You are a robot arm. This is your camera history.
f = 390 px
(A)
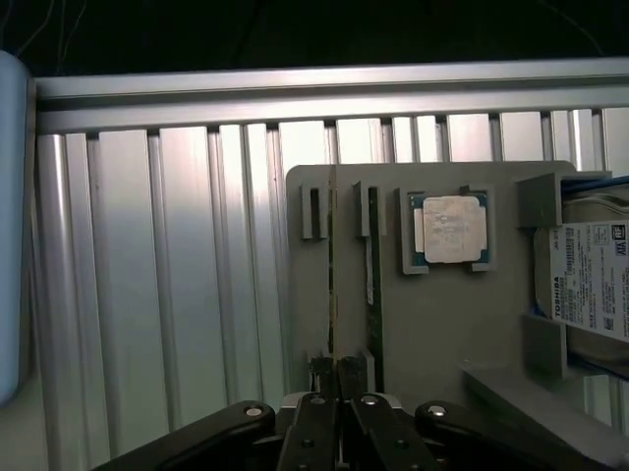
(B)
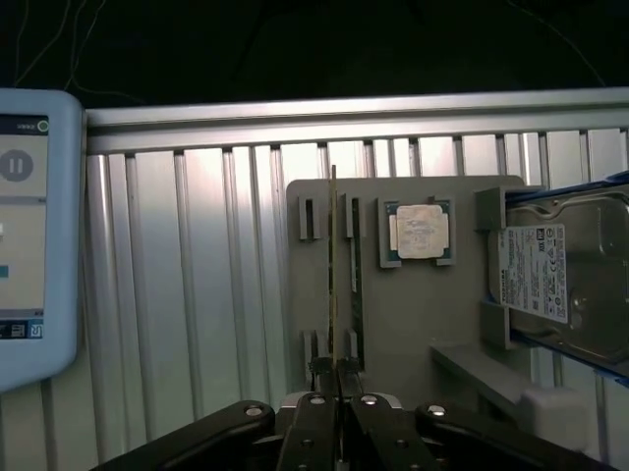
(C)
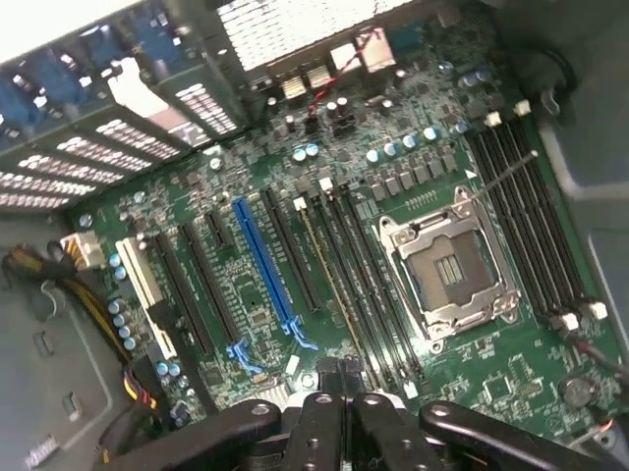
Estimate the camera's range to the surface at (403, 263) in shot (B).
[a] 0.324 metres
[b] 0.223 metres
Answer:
a
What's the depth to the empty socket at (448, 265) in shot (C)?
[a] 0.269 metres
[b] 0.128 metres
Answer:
a
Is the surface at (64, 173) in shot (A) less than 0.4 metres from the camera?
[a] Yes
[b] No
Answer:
a
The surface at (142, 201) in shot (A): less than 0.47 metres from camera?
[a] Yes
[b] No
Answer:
a
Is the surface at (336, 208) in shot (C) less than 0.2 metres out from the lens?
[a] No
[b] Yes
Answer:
a
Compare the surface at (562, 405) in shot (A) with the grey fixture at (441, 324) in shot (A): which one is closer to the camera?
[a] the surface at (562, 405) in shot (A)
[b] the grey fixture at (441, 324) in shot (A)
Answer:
a
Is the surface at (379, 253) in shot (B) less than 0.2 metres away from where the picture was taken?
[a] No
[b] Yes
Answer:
a
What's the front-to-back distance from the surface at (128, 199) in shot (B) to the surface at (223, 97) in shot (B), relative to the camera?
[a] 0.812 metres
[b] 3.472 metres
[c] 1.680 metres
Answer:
a
